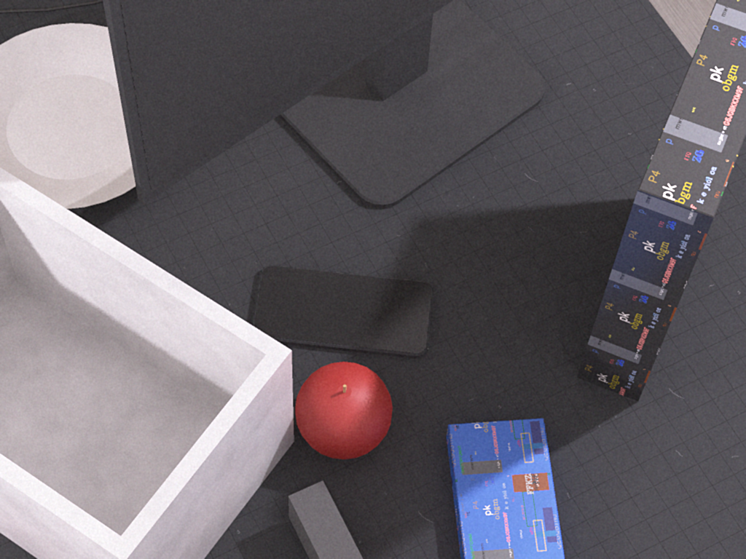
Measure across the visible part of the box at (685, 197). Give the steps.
Physical span ~ 5.5 cm
Edges: (642, 181), (716, 210)
Span in pixels = sqrt((716 - 642)**2 + (210 - 181)**2) = 79 px
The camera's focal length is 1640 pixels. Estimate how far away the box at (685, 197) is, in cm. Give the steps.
Depth = focal length * physical span / span in pixels = 1640 * 5.5 / 79 = 114.2 cm
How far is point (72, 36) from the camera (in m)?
1.542
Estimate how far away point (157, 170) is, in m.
1.320
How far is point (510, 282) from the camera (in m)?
1.452
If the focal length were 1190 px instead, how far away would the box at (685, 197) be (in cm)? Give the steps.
Depth = focal length * physical span / span in pixels = 1190 * 5.5 / 79 = 82.8 cm
